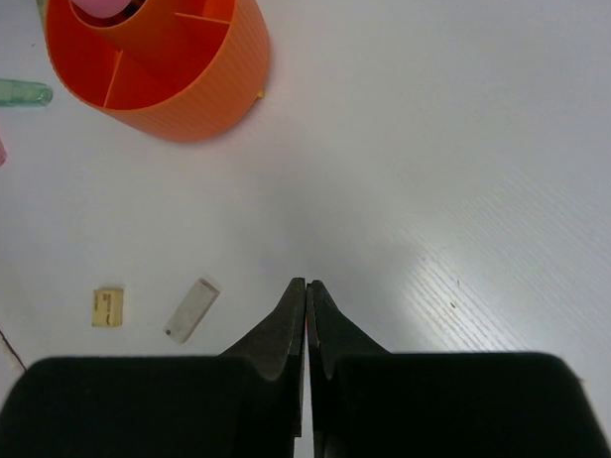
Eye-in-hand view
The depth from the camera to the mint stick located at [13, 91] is 389 mm.
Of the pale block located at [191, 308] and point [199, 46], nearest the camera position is point [199, 46].
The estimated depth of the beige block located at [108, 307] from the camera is 344 mm.
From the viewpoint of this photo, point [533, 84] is 295 mm away.
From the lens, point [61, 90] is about 390 mm away.
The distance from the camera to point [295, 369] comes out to 67 mm.
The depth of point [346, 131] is 324 mm.
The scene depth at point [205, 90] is 263 mm.
